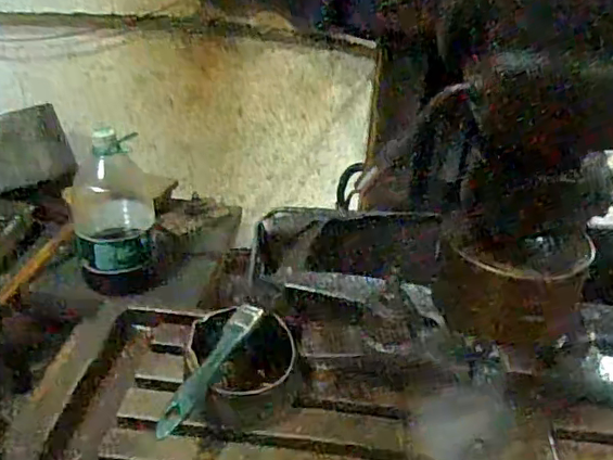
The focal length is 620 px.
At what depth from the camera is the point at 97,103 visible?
1.751 meters

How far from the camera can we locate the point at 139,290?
1371 millimetres

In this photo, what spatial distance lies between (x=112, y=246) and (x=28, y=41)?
763mm

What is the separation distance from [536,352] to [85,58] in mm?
1524

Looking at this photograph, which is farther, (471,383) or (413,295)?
(413,295)

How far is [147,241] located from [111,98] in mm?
569

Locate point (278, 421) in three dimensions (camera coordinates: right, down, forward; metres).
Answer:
(-0.027, 0.180, 0.579)

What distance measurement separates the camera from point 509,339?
58.4 centimetres

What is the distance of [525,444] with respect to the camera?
54.5 centimetres

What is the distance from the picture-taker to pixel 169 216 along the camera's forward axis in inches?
60.37

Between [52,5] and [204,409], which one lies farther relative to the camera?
[52,5]

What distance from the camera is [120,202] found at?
133.8 cm

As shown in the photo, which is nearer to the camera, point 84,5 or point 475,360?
point 475,360

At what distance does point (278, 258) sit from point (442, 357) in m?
0.306

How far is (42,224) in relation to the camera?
149.2cm

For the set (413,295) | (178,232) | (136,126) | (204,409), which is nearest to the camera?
(204,409)

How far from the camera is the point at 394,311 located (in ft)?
2.082

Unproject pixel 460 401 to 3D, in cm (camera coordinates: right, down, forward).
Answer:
(14.4, 16.0, 57.3)

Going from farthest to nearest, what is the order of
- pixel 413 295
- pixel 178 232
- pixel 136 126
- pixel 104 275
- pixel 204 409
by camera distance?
pixel 136 126, pixel 178 232, pixel 104 275, pixel 413 295, pixel 204 409

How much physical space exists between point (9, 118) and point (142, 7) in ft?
1.454

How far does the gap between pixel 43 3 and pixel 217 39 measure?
48.9 cm

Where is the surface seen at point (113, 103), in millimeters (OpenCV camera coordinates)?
(-547, -358, 1741)

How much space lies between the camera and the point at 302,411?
1.930 ft
